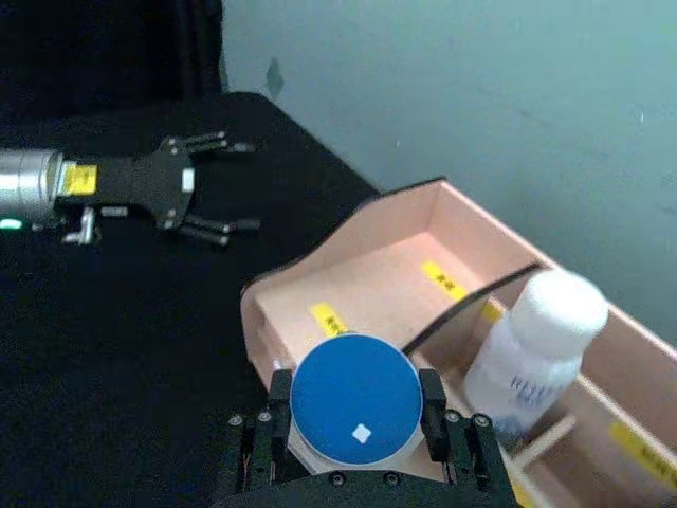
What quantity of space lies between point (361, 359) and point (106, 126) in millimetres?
675

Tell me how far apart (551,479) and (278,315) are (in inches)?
8.25

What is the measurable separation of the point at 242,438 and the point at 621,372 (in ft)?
0.815

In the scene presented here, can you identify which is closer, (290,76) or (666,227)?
(666,227)

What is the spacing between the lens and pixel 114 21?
2.538 feet

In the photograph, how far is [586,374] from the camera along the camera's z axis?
284mm

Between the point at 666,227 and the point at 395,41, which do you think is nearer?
the point at 666,227

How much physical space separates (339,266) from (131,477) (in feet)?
0.701

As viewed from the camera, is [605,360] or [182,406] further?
[182,406]

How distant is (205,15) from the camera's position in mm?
827

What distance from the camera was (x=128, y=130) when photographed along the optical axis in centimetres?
65.5

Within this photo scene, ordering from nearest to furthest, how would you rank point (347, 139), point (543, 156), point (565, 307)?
point (565, 307)
point (543, 156)
point (347, 139)

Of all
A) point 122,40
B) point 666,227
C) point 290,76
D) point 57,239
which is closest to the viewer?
point 666,227

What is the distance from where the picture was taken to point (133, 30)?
0.798 meters

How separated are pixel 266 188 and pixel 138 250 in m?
0.185

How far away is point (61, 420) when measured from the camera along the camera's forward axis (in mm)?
314

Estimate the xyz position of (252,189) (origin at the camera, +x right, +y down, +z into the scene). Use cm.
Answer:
(-11.3, -8.7, 56.2)

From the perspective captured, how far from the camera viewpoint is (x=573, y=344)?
0.181 metres

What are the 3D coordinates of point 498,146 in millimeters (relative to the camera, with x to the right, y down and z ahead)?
(157, -104, 401)

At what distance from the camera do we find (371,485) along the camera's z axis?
0.339 feet

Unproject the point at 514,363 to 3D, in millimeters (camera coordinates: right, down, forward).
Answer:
(86, 52, 199)

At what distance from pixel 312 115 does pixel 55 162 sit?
43.4 centimetres

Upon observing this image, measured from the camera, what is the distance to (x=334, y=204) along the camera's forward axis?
0.553m
